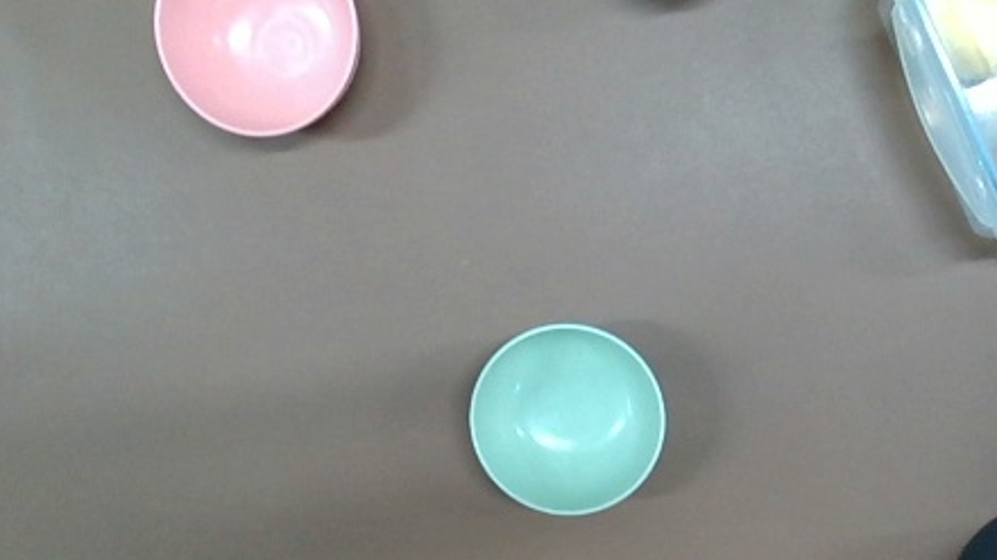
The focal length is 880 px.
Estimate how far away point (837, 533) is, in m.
0.675
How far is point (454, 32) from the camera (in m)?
0.620
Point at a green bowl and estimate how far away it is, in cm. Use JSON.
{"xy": [569, 416], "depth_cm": 65.4}
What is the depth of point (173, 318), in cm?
66.4
